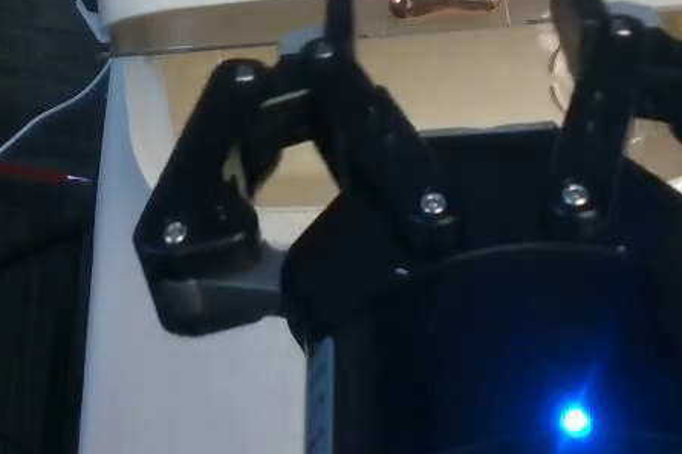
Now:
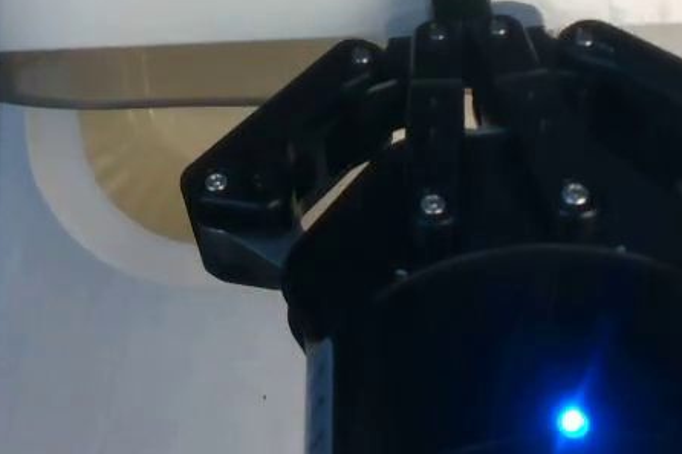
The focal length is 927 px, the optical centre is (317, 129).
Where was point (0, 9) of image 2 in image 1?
out of view
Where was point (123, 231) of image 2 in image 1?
hidden
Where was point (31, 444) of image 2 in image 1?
[130, 428]
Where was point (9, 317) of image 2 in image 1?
[113, 313]
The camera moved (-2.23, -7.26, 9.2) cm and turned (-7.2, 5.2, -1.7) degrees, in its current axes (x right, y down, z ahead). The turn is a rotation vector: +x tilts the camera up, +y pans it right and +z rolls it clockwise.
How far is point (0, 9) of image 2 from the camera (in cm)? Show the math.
Match in image 1: out of view, so can't triangulate
Depth by eye ≈ 28.6 cm
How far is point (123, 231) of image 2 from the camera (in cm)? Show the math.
Match in image 1: hidden, so can't triangulate
Depth by eye ≈ 41.4 cm
